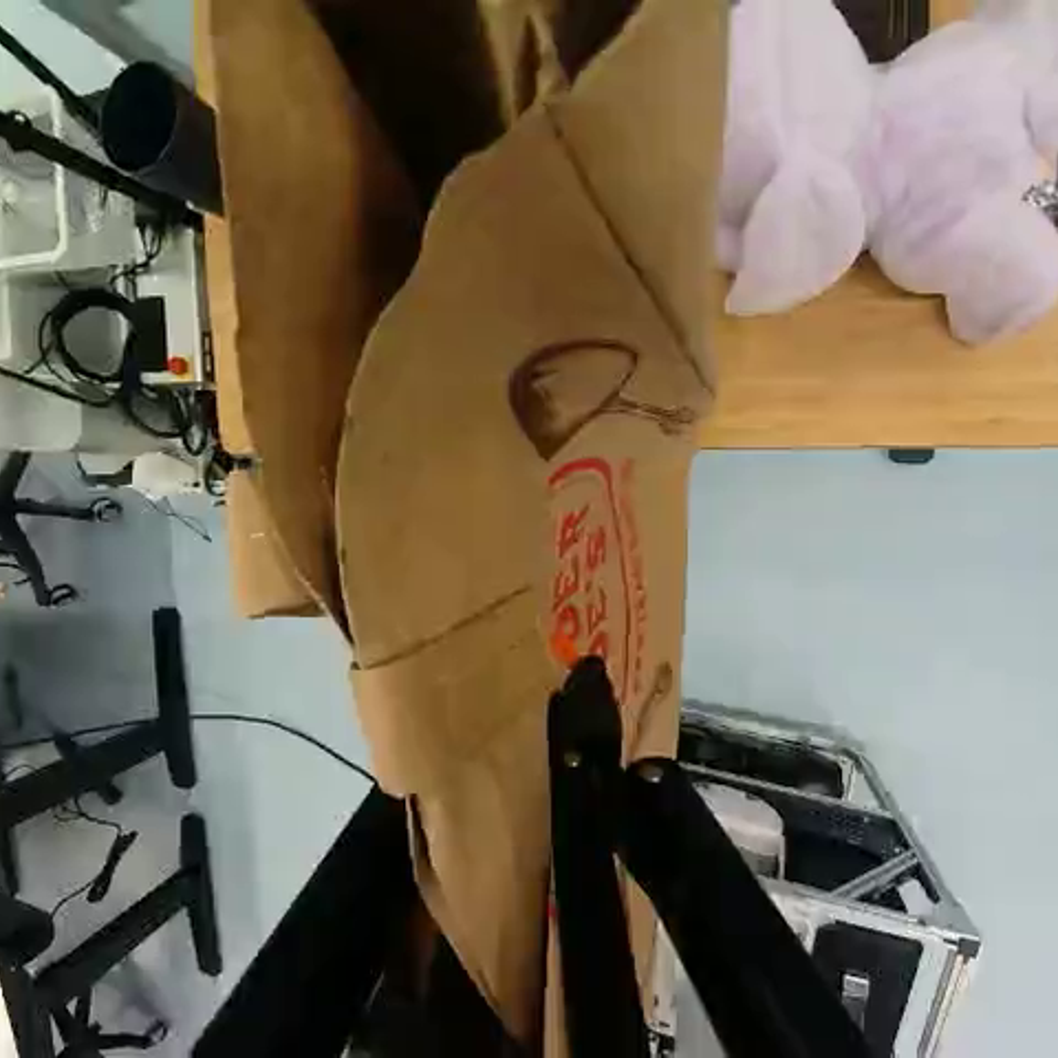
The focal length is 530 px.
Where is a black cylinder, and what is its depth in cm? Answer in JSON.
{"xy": [155, 126], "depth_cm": 45.5}
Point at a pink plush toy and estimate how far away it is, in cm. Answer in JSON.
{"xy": [984, 100], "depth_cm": 29.8}
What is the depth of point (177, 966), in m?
1.844
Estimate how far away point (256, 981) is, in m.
0.083
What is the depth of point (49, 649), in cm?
186.1
